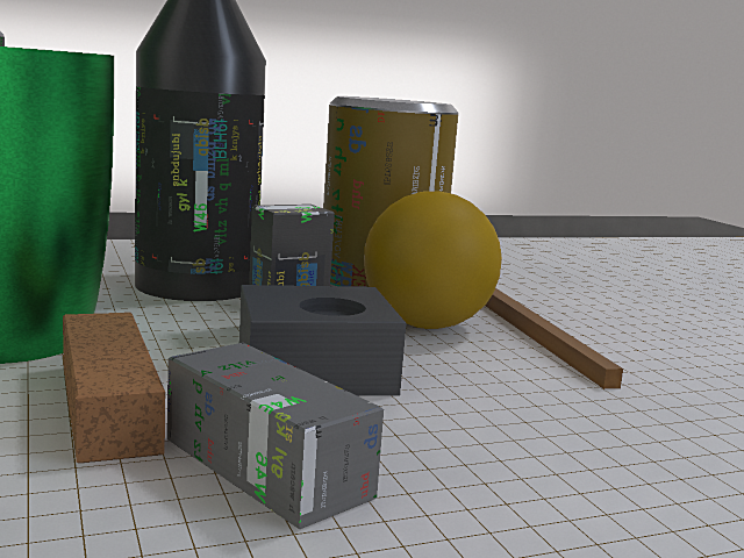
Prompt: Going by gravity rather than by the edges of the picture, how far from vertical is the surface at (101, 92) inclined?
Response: 0°

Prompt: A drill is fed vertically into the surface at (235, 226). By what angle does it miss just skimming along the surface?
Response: 0°

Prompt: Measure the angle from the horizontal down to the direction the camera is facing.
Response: 13°

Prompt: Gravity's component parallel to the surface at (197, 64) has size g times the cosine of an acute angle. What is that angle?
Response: 0°

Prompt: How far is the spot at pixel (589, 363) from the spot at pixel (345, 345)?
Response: 12 centimeters

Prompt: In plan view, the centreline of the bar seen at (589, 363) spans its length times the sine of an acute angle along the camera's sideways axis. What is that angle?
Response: 16°

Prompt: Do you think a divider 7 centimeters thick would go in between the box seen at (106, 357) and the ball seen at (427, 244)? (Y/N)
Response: Y

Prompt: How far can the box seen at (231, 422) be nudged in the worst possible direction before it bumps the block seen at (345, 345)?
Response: 2 centimeters

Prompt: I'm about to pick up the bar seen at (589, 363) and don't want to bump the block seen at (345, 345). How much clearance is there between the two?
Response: 9 centimeters

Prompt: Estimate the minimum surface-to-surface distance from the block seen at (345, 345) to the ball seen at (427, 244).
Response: 2 centimeters

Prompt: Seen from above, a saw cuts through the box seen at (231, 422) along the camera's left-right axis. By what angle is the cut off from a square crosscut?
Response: 44°

